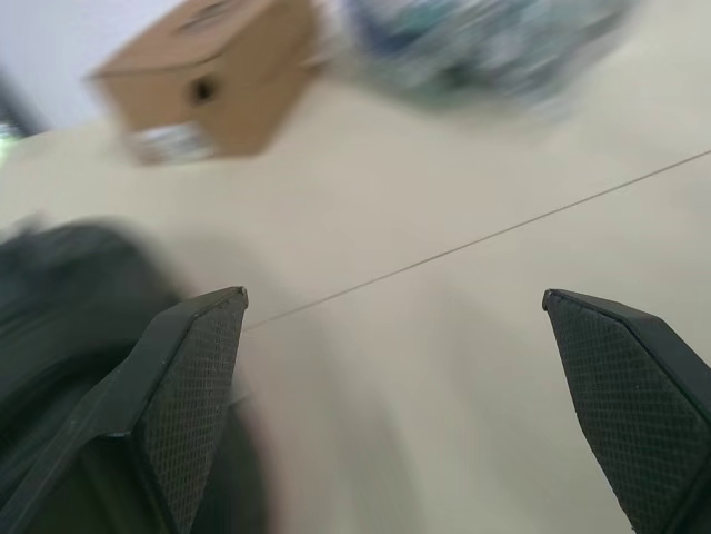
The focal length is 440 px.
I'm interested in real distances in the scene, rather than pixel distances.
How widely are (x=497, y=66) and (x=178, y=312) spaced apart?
30.9 cm

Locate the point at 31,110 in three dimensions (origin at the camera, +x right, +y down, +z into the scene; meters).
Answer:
(-0.555, -0.267, 0.739)

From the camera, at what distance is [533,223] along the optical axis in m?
0.252

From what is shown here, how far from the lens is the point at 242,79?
37.5 cm

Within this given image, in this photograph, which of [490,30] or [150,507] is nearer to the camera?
[150,507]

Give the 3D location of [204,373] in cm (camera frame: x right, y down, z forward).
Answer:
(-2.6, 1.8, 7.6)

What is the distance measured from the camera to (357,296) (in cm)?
24.2

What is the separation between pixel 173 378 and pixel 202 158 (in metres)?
0.353

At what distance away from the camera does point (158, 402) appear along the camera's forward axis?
0.060 meters

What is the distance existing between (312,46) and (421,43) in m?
0.146

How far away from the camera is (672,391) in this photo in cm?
6.1

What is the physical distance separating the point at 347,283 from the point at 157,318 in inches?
7.01

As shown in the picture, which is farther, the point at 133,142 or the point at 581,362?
the point at 133,142

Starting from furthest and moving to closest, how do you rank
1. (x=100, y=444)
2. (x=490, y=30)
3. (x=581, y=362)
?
(x=490, y=30), (x=581, y=362), (x=100, y=444)

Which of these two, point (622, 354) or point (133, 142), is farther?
point (133, 142)

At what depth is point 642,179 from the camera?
0.259 m

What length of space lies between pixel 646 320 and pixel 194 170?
1.306ft

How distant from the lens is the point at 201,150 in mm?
373

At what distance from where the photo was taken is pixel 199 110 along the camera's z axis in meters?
0.343

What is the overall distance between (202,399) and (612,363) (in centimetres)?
7.1

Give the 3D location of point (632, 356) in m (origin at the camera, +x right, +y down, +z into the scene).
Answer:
(0.045, 0.014, 0.070)

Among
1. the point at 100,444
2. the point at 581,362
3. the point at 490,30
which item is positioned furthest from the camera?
the point at 490,30

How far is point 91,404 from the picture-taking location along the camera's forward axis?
2.36 inches
